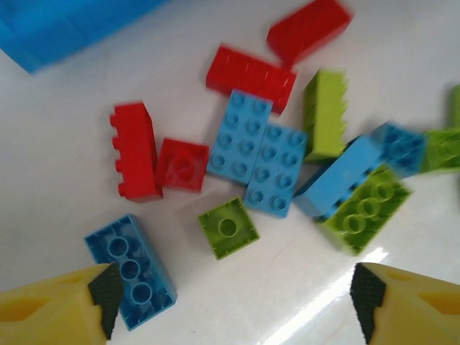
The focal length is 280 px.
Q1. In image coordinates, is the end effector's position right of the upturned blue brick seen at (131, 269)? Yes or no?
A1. Yes

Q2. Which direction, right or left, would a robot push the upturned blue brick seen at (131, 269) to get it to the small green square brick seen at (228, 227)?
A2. Right

